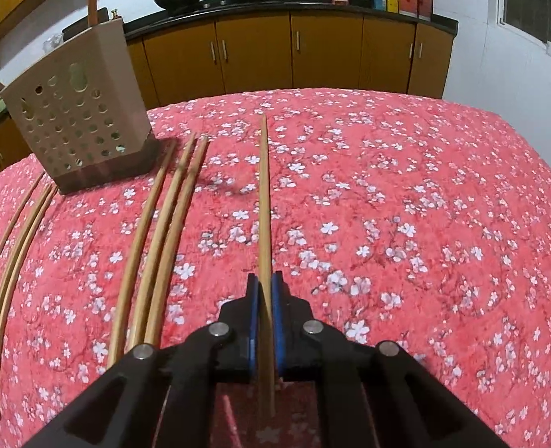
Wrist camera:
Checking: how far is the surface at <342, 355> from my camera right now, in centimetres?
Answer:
approx. 6.2cm
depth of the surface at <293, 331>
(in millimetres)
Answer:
approx. 75mm
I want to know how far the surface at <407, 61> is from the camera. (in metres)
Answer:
approx. 1.136m
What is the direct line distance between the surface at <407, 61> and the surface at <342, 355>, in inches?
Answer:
approx. 67.8in
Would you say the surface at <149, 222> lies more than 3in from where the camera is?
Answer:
yes
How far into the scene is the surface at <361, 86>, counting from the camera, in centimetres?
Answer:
approx. 127.1cm
